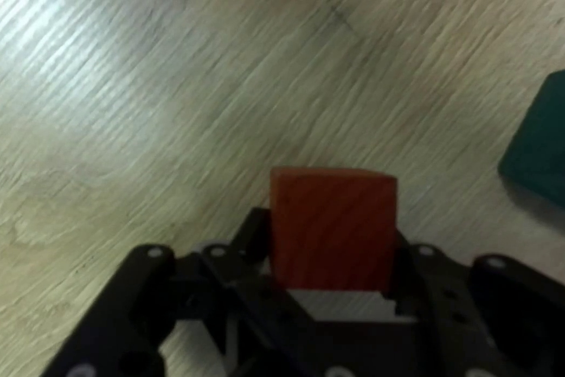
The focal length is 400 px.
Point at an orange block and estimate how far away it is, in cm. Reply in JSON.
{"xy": [334, 231], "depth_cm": 13.1}
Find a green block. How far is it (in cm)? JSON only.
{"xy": [546, 144], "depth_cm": 16.1}
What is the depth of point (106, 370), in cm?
7.8
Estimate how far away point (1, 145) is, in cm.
14.9
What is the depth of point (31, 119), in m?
0.15
